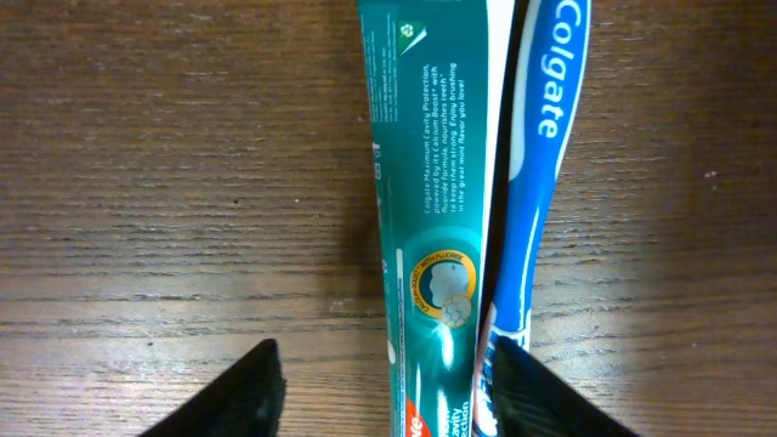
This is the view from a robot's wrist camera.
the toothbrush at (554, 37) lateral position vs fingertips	1.4 inches right
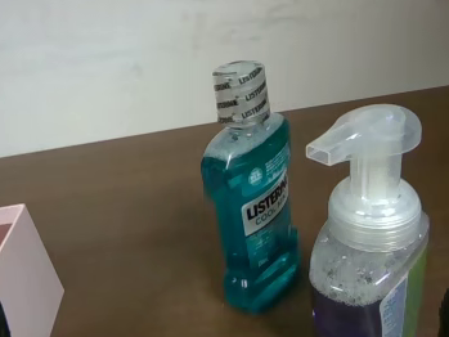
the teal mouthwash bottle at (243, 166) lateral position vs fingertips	0.8 inches right
